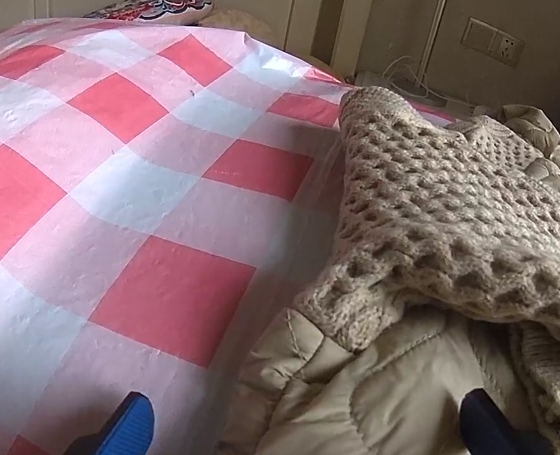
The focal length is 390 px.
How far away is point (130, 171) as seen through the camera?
203 millimetres

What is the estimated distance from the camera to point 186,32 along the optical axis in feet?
1.066

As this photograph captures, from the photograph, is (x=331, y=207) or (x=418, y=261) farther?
(x=331, y=207)

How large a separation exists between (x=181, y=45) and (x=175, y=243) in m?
0.219

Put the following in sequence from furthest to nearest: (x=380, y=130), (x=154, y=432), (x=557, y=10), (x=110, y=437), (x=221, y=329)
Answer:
(x=557, y=10)
(x=380, y=130)
(x=221, y=329)
(x=154, y=432)
(x=110, y=437)

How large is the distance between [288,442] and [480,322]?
0.092 metres

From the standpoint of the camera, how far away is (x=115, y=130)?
8.38 inches

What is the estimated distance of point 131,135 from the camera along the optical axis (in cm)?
21.8

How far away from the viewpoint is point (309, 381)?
0.103 meters

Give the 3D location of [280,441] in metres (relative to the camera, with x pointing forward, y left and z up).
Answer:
(0.086, 0.001, -0.053)

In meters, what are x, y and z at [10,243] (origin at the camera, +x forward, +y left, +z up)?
(0.148, 0.125, -0.002)

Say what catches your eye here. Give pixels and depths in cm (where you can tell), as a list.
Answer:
- beige open-knit honeycomb sweater (469,228)
- red-and-white checked bedspread (71,203): 17.2 cm
- patterned red-and-blue cushion (152,4): 70.8 cm

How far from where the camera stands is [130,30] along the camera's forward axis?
0.952 feet

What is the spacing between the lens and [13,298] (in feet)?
0.452

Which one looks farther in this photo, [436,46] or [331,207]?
[436,46]

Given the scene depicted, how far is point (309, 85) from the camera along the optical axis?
14.03 inches

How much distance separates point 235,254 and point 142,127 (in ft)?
0.379

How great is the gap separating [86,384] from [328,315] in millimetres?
92
